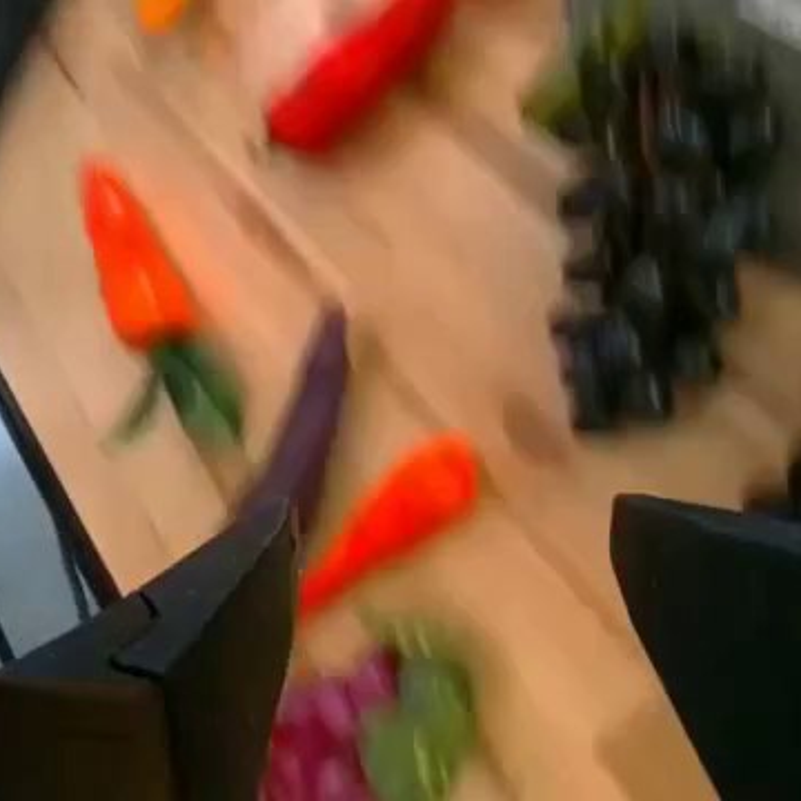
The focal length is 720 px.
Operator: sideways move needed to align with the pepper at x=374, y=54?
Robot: Left by 1.9 cm
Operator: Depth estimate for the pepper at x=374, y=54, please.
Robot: 30.8 cm
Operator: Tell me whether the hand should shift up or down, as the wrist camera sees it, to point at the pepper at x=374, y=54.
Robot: Up
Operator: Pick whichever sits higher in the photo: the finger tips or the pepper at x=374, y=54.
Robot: The pepper at x=374, y=54
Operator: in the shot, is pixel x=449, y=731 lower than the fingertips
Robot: Yes
